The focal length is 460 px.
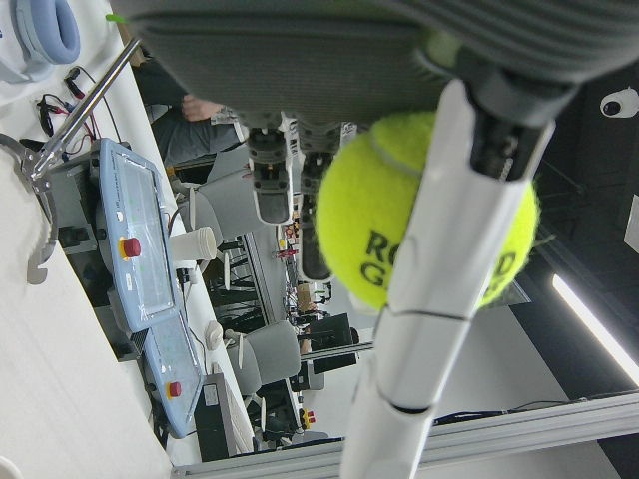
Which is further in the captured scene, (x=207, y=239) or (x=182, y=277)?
(x=182, y=277)

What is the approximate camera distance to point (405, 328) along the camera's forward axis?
8.7cm

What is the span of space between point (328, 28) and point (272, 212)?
0.132 metres

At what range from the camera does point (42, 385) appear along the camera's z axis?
48.0 centimetres

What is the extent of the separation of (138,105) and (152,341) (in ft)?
1.892

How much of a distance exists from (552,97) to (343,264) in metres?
0.057

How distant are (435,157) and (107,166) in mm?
700

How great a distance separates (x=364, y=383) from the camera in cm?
10.0

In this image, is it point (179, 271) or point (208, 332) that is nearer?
point (179, 271)

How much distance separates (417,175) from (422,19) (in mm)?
35

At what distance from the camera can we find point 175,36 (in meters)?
0.078

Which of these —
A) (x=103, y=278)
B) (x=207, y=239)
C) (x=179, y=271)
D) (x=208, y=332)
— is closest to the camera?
(x=103, y=278)

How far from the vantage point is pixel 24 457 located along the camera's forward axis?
0.437 metres

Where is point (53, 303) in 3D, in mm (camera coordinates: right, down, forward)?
(-302, 75, 521)

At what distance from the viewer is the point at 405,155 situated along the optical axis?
93mm

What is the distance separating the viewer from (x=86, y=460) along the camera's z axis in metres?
0.535

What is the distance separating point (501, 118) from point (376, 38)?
0.080ft

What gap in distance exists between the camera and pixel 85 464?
532mm

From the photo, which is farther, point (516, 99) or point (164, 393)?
point (164, 393)

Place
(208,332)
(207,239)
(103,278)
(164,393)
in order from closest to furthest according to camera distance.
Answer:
(103,278)
(164,393)
(207,239)
(208,332)

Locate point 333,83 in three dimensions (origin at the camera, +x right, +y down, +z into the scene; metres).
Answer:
(0.002, -0.029, 0.087)

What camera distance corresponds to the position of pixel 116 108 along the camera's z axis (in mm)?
978

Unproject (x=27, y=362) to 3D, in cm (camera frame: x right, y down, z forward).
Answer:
(-29.5, 12.6, 46.3)
